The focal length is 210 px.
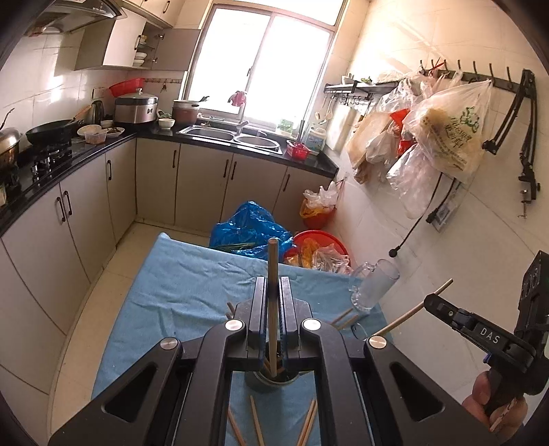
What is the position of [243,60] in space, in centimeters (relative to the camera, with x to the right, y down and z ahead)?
(-25.4, -145.7, 139.5)

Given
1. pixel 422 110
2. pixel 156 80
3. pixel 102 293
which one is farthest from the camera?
pixel 156 80

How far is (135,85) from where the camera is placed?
3.588 ft

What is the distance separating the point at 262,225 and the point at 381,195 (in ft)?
1.849

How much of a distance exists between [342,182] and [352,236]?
0.392 metres

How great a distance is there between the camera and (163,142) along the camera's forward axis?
1.189m

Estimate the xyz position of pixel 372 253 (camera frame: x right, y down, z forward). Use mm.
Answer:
(448, 114, 875)

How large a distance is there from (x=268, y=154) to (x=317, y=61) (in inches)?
42.92

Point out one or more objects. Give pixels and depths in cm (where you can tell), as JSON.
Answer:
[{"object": "wooden chopstick", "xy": [273, 274], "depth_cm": 12.3}, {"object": "blue cloth", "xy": [178, 281], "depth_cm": 46.0}, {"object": "dark round holder", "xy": [271, 379]}]

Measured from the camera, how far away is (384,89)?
2.537 feet

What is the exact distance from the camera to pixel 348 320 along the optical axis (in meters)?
0.506

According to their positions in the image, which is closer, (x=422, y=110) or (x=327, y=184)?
(x=422, y=110)

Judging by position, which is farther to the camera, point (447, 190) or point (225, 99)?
point (225, 99)

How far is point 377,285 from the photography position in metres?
0.512

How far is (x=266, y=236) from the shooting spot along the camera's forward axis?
2.667 feet

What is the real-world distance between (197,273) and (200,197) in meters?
1.057

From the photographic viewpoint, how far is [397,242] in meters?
0.730

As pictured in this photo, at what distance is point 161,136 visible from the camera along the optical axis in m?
1.169
